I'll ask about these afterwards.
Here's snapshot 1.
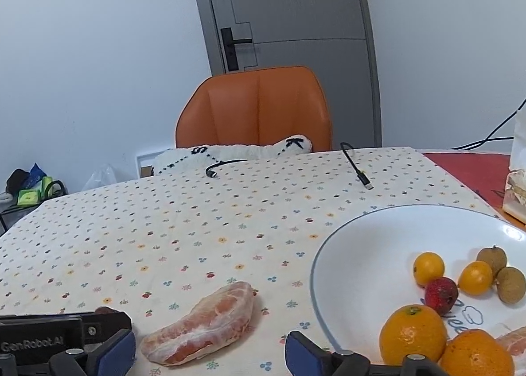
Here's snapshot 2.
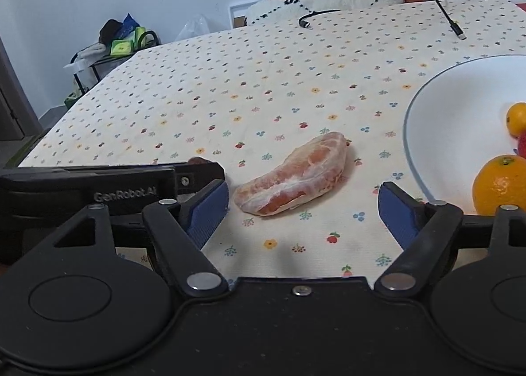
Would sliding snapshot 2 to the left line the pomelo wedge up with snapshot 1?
yes

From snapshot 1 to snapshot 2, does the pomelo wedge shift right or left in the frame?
right

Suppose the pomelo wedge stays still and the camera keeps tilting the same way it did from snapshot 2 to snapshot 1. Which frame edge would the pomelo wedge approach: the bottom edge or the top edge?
the bottom edge

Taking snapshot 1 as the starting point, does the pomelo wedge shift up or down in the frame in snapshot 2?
up

